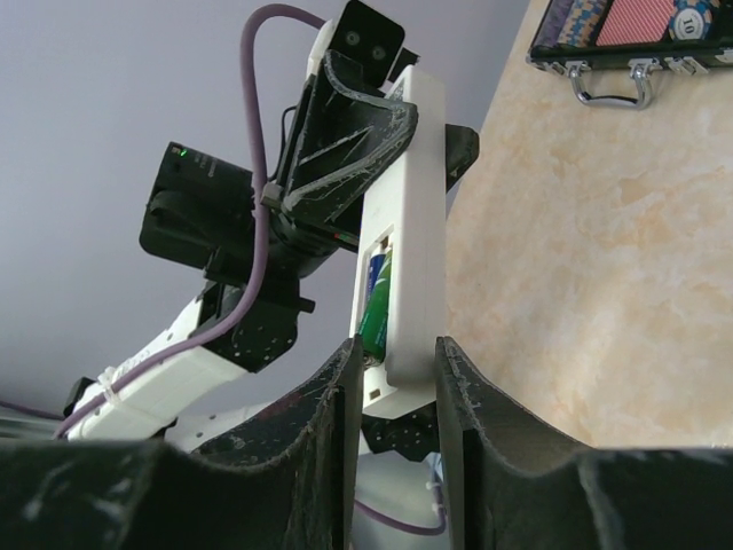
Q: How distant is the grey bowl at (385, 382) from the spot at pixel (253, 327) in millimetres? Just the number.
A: No grey bowl in view
Q: How far is the green battery at (373, 311) from me, looking through this camera in millimetres? Just the number.
A: 163
Q: So how far away from us is the spot at pixel (427, 471) in this picture in millimetres? Just the number.
A: 616
Q: Is it the case that the spot at pixel (274, 338) is closer to the camera than the remote at (417, 219)? (yes/no)
A: No
Q: Find the distance between the spot at pixel (343, 226) and the camera. I need it in millimetres. Just the number.
A: 245
